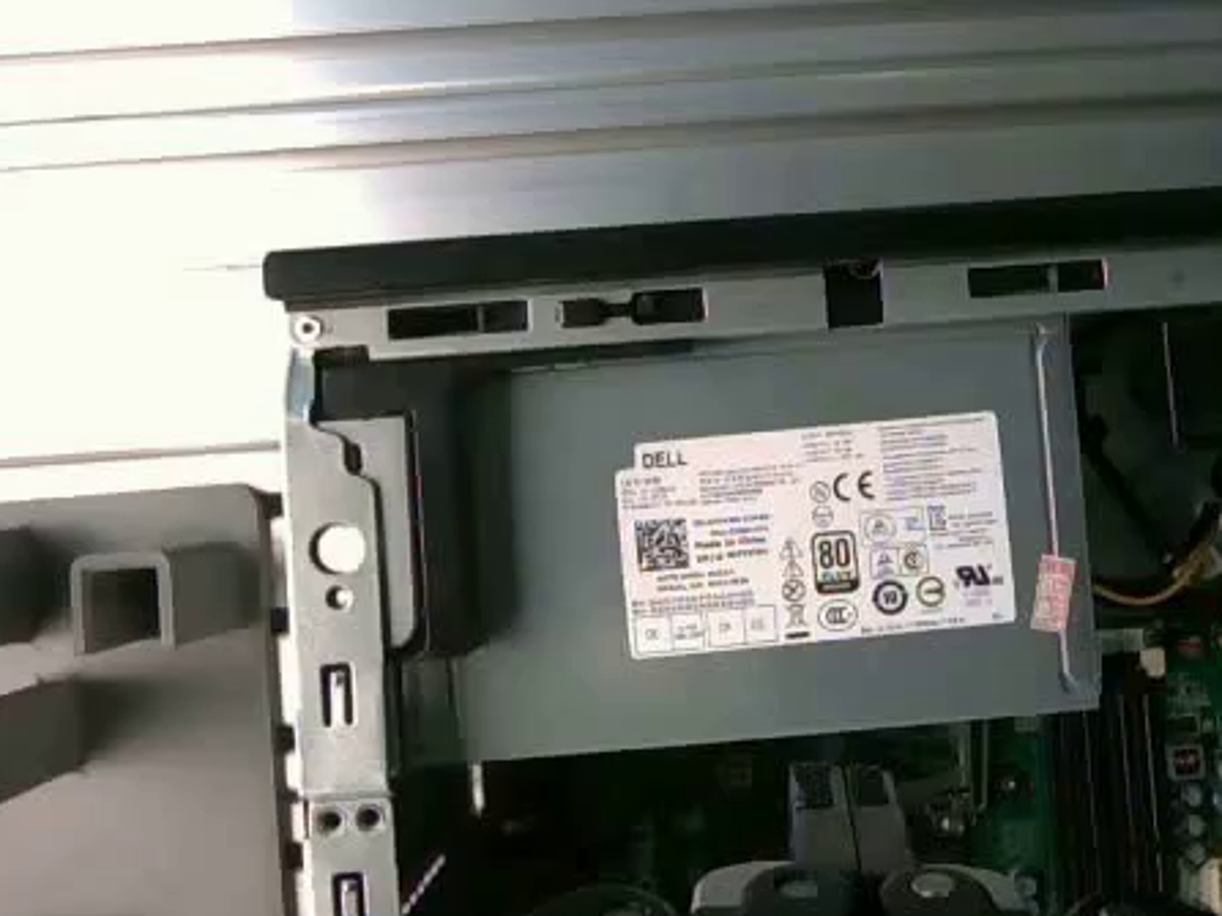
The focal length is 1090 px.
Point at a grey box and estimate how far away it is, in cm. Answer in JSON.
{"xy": [550, 687], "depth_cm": 21.3}
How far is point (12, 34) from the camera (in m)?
0.38
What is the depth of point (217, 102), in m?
0.38
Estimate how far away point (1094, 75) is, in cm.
38.6
